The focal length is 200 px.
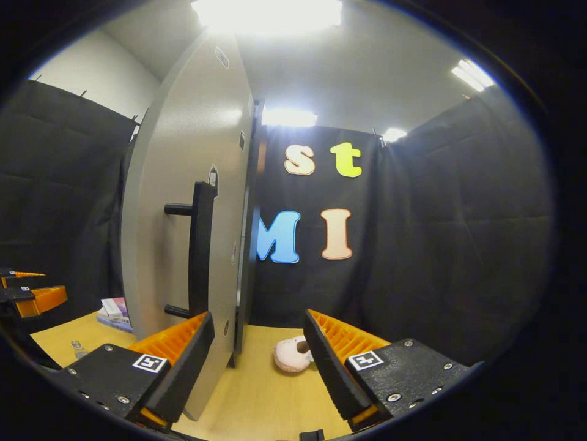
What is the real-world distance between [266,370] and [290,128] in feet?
4.616

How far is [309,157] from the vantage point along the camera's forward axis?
43.32 inches

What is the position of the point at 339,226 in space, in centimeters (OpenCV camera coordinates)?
(24.5, 3.8, 103.0)

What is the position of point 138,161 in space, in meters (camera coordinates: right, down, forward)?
(-0.118, -0.055, 0.111)

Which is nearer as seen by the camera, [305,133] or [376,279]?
[376,279]

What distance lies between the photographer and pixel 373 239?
1.023m

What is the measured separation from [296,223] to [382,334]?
795 millimetres

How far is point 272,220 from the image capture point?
1.010 metres

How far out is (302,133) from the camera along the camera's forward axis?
113.3 cm

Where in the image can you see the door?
(170, 196)

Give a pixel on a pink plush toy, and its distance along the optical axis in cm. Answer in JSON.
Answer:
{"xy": [291, 356], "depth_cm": 50.1}

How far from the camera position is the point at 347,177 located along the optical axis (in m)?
1.090

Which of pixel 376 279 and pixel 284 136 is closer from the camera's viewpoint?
pixel 376 279

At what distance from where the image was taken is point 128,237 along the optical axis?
109 millimetres

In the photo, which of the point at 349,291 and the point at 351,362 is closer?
the point at 351,362

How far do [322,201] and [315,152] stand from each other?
345mm

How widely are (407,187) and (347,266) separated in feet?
1.864

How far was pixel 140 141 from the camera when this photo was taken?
0.111 m

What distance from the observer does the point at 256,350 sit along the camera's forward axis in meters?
0.617
